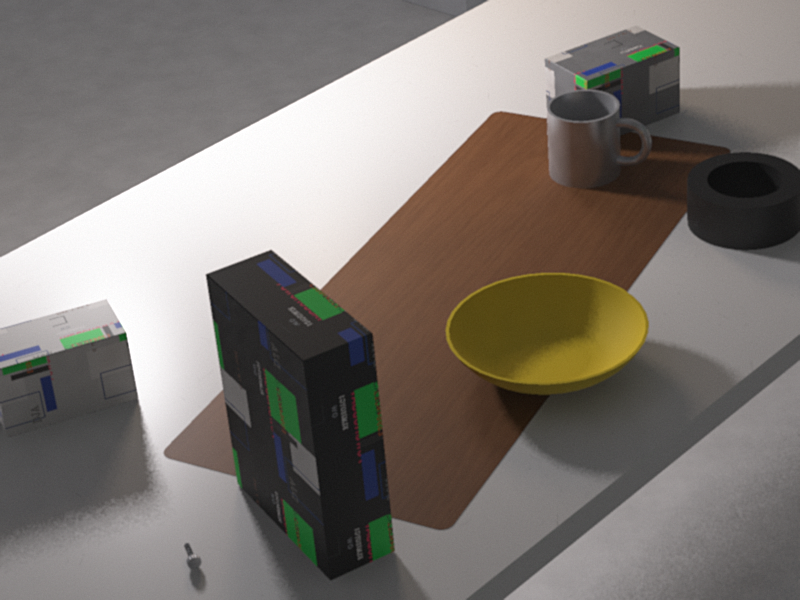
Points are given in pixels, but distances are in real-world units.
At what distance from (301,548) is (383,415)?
0.194 meters

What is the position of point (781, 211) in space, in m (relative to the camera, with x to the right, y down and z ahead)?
(0.374, -0.087, 1.915)

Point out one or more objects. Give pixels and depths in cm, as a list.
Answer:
- bolt (192, 558): 157.6 cm
- box (303, 411): 147.7 cm

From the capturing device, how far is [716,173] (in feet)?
6.502

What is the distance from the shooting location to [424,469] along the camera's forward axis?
5.478ft

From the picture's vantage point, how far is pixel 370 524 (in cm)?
155.2

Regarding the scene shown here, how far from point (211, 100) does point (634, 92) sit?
1.910 m

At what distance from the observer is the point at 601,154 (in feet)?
6.698

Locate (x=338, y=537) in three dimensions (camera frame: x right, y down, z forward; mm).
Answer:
(-48, 187, 1539)

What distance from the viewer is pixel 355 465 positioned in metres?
1.516

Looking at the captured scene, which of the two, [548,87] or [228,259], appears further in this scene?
[548,87]

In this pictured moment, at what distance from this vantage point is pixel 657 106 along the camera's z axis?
7.098 feet

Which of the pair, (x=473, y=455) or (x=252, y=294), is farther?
(x=473, y=455)

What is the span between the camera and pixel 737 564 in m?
2.614

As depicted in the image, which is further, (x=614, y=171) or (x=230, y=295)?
(x=614, y=171)

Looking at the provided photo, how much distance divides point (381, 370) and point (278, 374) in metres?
0.315

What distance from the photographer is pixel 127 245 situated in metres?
2.033

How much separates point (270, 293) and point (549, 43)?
93.9 centimetres
